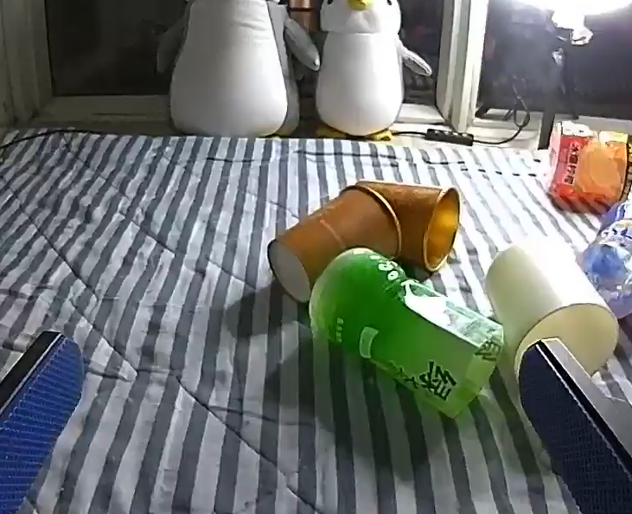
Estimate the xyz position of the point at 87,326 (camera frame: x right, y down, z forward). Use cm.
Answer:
(-16.9, 5.6, 37.1)

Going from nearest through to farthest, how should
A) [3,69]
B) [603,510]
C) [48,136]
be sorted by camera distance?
[603,510] < [48,136] < [3,69]

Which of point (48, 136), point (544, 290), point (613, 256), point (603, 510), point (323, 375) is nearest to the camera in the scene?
point (603, 510)

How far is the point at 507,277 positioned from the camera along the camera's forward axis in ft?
1.168

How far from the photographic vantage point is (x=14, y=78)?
2.410ft

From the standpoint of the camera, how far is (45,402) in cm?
9.7

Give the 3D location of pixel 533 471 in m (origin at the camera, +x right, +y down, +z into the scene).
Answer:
(0.126, 0.129, 0.278)

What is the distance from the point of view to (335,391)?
336 millimetres

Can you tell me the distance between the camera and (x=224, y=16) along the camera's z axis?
0.613 m

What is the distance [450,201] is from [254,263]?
0.177 meters

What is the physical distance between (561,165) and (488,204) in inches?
3.82

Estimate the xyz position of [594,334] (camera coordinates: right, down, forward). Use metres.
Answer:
(0.178, 0.055, 0.308)

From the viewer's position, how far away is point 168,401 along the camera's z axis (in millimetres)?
320

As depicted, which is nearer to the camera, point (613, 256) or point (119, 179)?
point (613, 256)

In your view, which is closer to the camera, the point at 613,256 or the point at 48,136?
the point at 613,256

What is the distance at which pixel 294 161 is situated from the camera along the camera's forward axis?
0.625 m

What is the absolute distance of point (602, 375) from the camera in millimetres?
339

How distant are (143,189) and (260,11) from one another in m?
0.273

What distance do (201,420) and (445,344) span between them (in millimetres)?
151

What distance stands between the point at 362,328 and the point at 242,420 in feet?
0.306

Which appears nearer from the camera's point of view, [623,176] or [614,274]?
[614,274]

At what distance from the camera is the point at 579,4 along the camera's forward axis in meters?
0.584

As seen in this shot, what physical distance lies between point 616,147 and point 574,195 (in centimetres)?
7.4
